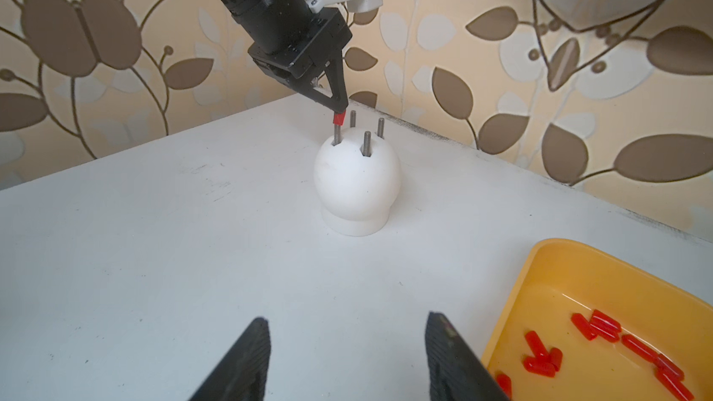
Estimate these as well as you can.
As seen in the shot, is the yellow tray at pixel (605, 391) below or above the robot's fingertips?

below

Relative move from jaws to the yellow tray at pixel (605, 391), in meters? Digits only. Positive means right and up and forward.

[0.22, -0.18, 0.08]

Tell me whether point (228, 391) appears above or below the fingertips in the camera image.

below

